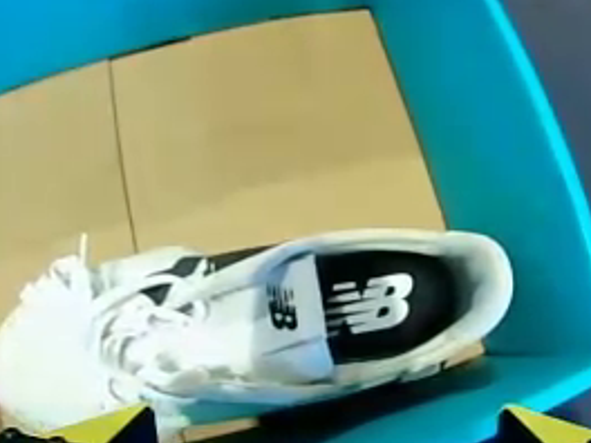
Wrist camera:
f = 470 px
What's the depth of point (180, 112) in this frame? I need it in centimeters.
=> 32.6 centimeters, roughly.
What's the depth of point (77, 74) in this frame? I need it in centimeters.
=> 32.7 centimeters, roughly.
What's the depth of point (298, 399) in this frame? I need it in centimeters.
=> 18.9 centimeters, roughly.
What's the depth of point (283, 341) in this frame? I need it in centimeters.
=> 18.6 centimeters, roughly.
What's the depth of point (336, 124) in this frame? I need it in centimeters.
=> 33.2 centimeters, roughly.
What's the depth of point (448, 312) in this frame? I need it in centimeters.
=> 25.4 centimeters, roughly.
